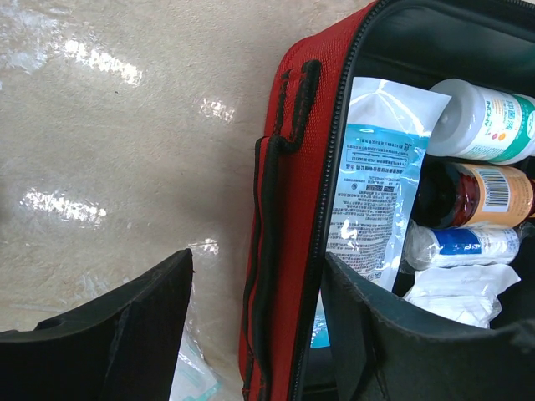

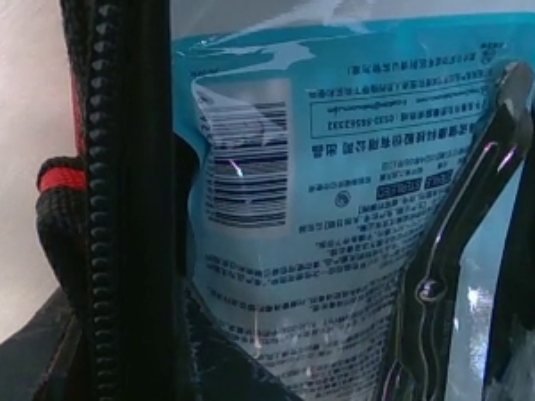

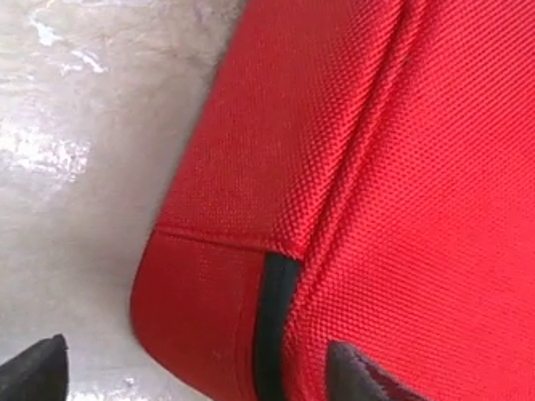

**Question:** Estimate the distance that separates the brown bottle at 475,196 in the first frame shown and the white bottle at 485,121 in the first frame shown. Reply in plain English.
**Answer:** 0.044 m

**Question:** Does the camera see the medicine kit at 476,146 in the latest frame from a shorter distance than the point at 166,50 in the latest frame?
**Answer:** yes

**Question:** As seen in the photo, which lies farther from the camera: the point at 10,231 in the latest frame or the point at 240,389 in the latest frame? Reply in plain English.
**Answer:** The point at 10,231 in the latest frame is deeper.

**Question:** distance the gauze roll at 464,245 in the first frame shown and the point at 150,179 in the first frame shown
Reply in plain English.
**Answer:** It comes to 0.204 m.

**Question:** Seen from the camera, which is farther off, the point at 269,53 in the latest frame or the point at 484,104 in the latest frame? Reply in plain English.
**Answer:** The point at 269,53 in the latest frame, it's more distant.

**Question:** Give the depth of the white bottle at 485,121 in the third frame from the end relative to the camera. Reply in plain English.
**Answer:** Somewhere near 0.181 m.

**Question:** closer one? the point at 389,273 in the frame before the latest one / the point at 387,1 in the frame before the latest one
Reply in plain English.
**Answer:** Should be the point at 387,1 in the frame before the latest one.

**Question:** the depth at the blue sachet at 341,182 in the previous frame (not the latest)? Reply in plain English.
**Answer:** Somewhere near 0.148 m.

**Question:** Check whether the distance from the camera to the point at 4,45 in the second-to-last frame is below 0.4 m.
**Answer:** yes

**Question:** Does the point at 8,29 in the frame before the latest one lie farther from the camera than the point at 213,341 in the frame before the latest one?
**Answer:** yes

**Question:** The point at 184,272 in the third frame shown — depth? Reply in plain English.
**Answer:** 0.191 m or so.

